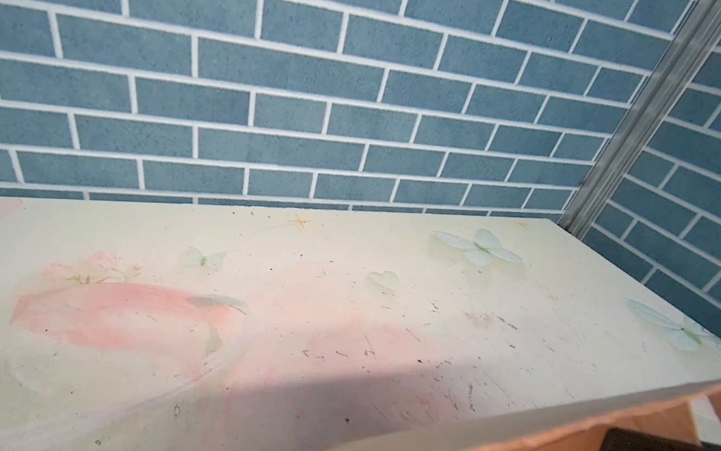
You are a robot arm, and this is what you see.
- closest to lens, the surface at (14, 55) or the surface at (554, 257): The surface at (14, 55).
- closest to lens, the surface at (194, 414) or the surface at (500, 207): The surface at (194, 414).
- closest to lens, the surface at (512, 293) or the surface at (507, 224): The surface at (512, 293).
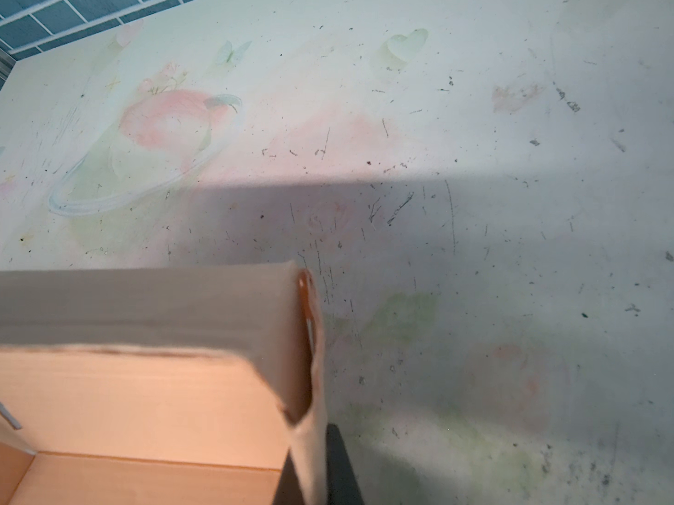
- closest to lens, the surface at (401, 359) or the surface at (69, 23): The surface at (401, 359).
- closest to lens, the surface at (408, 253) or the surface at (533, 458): The surface at (533, 458).
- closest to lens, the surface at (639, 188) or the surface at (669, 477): The surface at (669, 477).
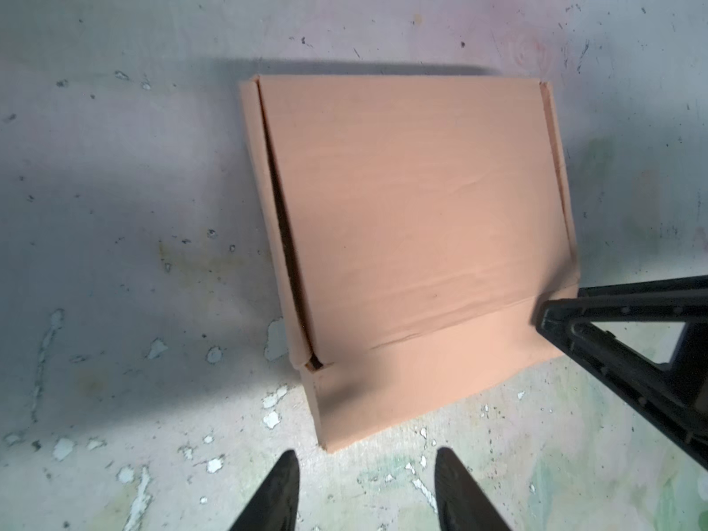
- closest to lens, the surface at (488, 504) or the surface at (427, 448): The surface at (488, 504).
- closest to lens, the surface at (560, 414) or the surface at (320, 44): The surface at (320, 44).
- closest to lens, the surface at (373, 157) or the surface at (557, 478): The surface at (373, 157).
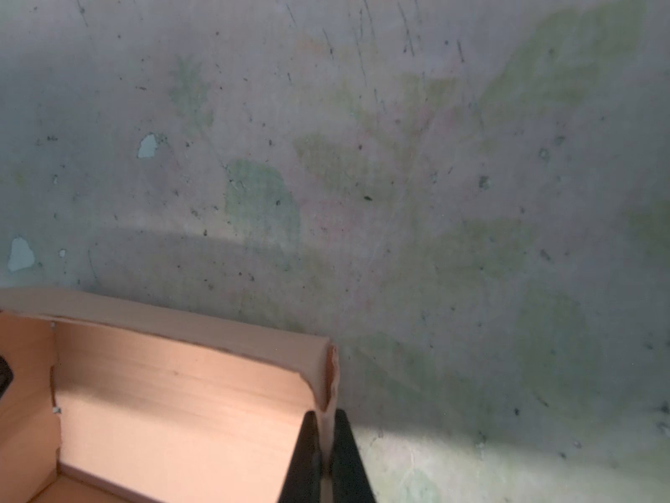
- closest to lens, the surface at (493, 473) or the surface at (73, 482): The surface at (493, 473).
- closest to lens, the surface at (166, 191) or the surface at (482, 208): The surface at (482, 208).
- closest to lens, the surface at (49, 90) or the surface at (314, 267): The surface at (314, 267).
